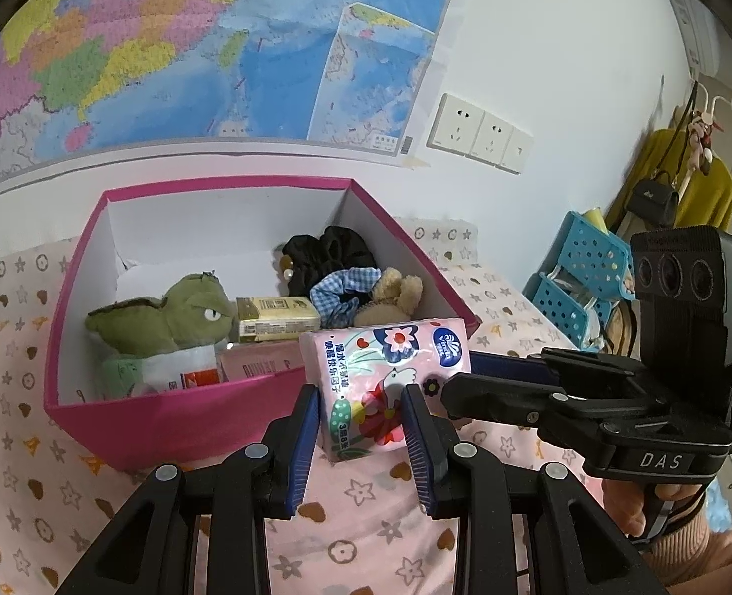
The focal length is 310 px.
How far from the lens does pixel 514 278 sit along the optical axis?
2.602 ft

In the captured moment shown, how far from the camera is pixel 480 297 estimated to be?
0.454m

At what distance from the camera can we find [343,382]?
11.1 centimetres

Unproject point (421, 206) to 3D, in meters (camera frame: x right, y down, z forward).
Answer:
(0.090, -0.148, 0.477)

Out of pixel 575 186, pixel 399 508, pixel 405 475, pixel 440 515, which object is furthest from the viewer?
pixel 575 186

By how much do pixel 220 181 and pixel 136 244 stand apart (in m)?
0.122

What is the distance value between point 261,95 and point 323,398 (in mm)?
313

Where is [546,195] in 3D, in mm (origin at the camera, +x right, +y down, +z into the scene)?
(426, -246, 606)

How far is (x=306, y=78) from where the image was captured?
0.271 meters

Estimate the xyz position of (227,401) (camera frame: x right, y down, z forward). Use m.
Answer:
(-0.071, 0.053, 0.140)

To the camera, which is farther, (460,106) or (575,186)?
(575,186)

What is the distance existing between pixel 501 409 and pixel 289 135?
1.114ft

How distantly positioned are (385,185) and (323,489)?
0.383 meters

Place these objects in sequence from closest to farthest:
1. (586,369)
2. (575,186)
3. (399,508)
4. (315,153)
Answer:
(586,369) → (399,508) → (315,153) → (575,186)

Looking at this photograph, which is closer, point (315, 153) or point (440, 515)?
point (440, 515)

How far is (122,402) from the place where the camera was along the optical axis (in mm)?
102

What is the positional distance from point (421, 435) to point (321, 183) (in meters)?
0.314

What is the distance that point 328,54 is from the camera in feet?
0.850

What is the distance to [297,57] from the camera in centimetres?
24.8

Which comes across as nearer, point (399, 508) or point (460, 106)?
point (399, 508)

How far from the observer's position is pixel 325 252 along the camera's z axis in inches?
12.87

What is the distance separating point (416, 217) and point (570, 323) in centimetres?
59.4

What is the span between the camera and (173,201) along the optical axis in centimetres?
26.4
